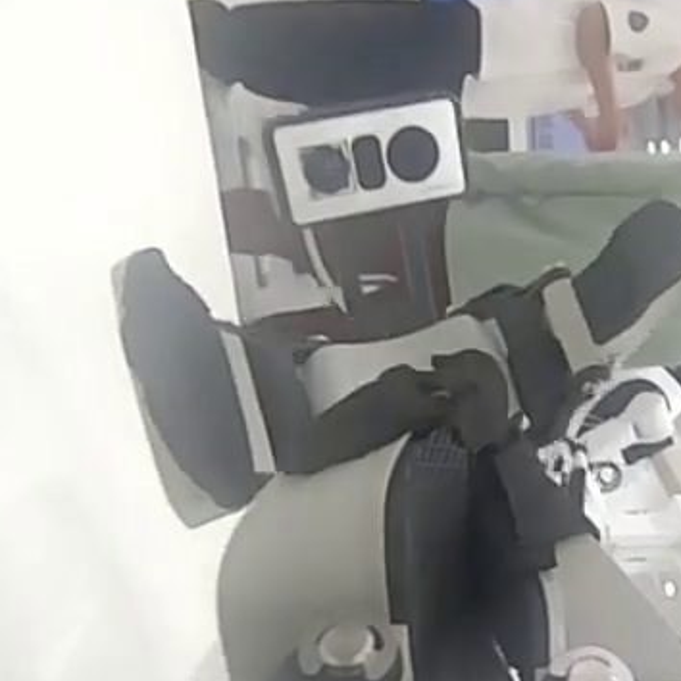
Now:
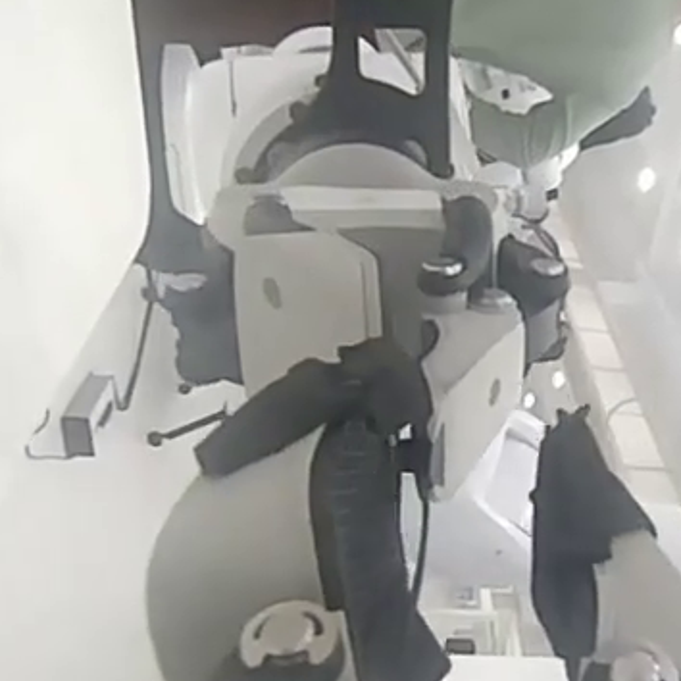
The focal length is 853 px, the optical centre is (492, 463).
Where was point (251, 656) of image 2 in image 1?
moved
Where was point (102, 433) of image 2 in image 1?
out of view
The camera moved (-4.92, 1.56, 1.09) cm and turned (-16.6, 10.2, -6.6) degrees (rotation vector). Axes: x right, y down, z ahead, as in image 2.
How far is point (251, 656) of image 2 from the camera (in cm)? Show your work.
Same point in image 1: it moved, so can't triangulate
Depth by eye ≈ 9.5 cm
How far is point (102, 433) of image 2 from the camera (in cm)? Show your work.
Same point in image 1: out of view, so can't triangulate
Depth by eye ≈ 282.8 cm
